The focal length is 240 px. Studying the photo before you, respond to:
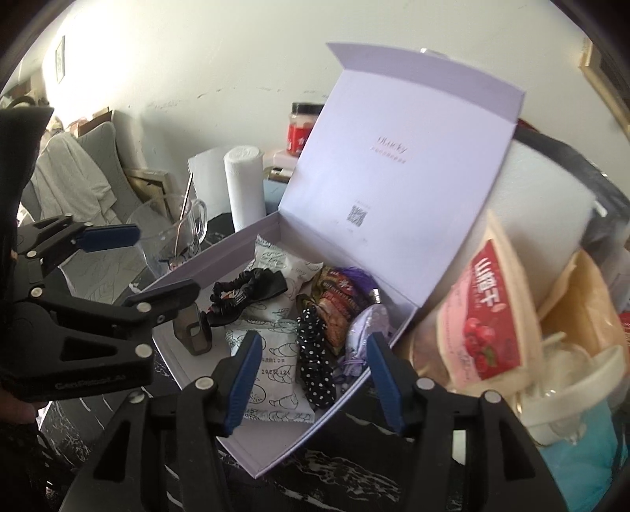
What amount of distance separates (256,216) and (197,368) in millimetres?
230

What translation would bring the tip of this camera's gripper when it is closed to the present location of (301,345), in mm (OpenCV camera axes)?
(-13, 31, 90)

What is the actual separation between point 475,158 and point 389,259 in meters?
0.142

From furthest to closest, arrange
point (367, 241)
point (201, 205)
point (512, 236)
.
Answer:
point (201, 205) → point (367, 241) → point (512, 236)

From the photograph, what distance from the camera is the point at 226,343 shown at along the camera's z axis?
251 millimetres

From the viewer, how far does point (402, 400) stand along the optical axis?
0.071m

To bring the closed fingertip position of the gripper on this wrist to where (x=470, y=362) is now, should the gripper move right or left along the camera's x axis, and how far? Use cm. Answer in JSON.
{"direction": "right", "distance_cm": 10.8}

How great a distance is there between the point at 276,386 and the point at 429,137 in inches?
10.98

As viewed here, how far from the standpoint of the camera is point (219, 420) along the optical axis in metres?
0.062

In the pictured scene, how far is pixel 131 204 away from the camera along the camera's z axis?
0.690 meters

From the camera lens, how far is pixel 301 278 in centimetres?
25.8

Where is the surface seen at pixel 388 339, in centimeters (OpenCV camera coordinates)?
(7.6, 6.7, 22.8)

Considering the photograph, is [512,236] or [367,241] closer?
[512,236]

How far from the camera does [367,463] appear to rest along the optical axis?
0.584 feet

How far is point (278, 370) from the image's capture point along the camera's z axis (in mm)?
199

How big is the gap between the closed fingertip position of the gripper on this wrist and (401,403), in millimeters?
66

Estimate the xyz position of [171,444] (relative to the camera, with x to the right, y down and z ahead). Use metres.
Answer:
(-0.146, 0.176, 0.168)

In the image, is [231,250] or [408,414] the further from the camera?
[231,250]

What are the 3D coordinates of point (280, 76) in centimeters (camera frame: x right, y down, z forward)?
(-6.7, -39.5, 36.7)

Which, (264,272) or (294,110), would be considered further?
(294,110)

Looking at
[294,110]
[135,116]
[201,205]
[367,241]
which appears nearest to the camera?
[367,241]

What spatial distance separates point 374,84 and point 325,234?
0.661 feet

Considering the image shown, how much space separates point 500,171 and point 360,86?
0.189m

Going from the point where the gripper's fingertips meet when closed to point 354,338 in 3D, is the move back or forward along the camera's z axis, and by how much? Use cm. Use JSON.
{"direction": "forward", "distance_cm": 9.4}

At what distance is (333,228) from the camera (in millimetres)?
280

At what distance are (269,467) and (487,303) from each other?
7.62 inches

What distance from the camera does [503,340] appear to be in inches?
4.32
